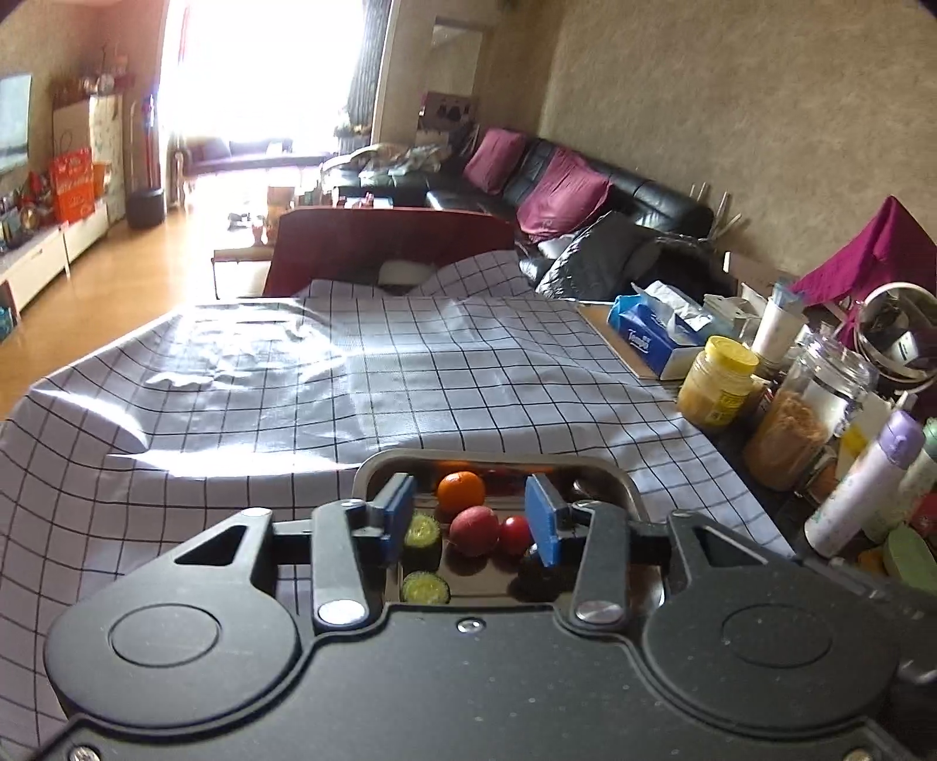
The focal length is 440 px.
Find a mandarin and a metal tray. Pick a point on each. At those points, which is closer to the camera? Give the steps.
Mandarin: pixel (460, 490), depth ≈ 35.2 cm
Metal tray: pixel (615, 476), depth ≈ 39.3 cm
Comparison: 35.2 < 39.3
Closer to the camera: mandarin
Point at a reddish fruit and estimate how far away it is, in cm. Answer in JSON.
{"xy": [474, 530], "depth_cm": 32.3}
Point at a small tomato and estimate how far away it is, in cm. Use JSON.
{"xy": [514, 533], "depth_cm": 33.3}
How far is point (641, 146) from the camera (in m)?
2.034
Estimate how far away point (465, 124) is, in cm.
363.8
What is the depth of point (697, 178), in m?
1.690
